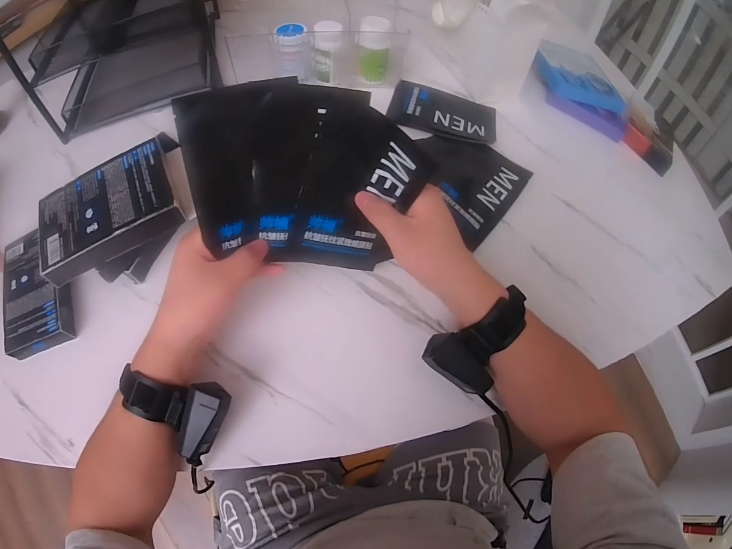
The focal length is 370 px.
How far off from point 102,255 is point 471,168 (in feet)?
1.487

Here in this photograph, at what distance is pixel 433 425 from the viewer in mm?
349

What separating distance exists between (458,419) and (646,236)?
445 mm

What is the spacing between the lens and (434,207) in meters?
0.307

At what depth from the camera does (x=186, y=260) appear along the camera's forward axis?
0.278 m

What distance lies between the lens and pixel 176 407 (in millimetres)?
272

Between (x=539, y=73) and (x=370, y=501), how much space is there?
2.559 feet

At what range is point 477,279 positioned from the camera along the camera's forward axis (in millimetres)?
318

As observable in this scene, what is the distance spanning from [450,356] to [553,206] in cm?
29.4

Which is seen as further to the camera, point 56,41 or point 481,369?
point 56,41

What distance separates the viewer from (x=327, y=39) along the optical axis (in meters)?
0.435

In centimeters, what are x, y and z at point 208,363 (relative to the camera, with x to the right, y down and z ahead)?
(-15.4, 9.1, 33.8)

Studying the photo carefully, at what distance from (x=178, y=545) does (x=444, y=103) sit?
1.466 m

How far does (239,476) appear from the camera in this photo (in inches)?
19.89

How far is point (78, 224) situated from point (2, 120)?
1.924ft

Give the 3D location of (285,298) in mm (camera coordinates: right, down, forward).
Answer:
(-83, 25, 375)

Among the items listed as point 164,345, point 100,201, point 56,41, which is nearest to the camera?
point 164,345

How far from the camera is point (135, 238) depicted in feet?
0.997

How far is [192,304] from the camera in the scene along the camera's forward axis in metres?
0.273

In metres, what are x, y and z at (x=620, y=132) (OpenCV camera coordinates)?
(0.502, -0.258, 0.548)

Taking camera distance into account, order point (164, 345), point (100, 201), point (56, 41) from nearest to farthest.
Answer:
point (164, 345) → point (100, 201) → point (56, 41)

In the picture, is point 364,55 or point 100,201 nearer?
point 100,201

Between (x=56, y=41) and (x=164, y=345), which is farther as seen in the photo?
(x=56, y=41)
